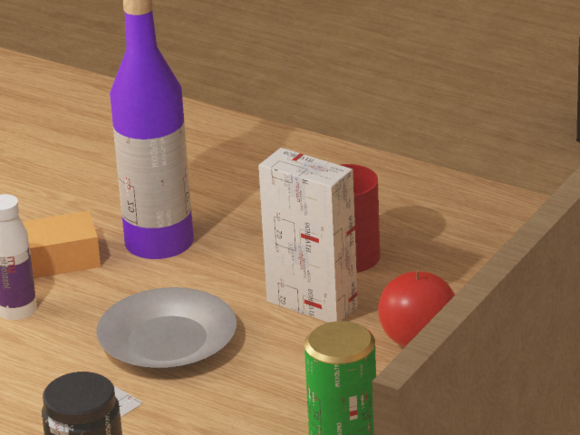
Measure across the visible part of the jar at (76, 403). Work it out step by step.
Physical size ≈ 6.8 cm
Opposite edges: (43, 403), (118, 403)
Size in the image = 118 - 43 = 75 px
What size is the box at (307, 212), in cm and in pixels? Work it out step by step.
Physical size ≈ 17.3 cm
Opposite edges: (305, 155), (311, 315)
Size in the image = sqrt((311 - 305)^2 + (315 - 155)^2) = 160 px
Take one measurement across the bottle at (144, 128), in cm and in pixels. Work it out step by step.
Physical size ≈ 7.5 cm
Opposite edges: (113, 132), (184, 125)
Size in the image = sqrt((184 - 113)^2 + (132 - 125)^2) = 71 px
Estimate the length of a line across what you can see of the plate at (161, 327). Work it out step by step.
Physical size ≈ 14.2 cm
Opposite edges: (97, 327), (236, 327)
Size in the image = 236 - 97 = 139 px
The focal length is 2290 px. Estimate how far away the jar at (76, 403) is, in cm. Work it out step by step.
Depth = focal length * physical size / size in the image = 2290 * 6.8 / 75 = 207.6 cm
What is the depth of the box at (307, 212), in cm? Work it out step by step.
Depth = focal length * physical size / size in the image = 2290 * 17.3 / 160 = 247.6 cm
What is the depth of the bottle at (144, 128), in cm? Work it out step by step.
Depth = focal length * physical size / size in the image = 2290 * 7.5 / 71 = 241.9 cm
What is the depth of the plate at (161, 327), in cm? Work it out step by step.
Depth = focal length * physical size / size in the image = 2290 * 14.2 / 139 = 233.9 cm
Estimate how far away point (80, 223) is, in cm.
247.6
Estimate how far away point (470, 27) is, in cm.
493.5
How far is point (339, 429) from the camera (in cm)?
214.1
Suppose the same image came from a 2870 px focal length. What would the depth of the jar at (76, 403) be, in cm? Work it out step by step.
Depth = focal length * physical size / size in the image = 2870 * 6.8 / 75 = 260.2 cm
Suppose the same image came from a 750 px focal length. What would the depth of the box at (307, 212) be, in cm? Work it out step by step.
Depth = focal length * physical size / size in the image = 750 * 17.3 / 160 = 81.1 cm
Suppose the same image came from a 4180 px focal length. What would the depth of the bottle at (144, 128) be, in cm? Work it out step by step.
Depth = focal length * physical size / size in the image = 4180 * 7.5 / 71 = 441.5 cm
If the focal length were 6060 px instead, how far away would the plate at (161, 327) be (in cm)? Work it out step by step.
Depth = focal length * physical size / size in the image = 6060 * 14.2 / 139 = 619.1 cm
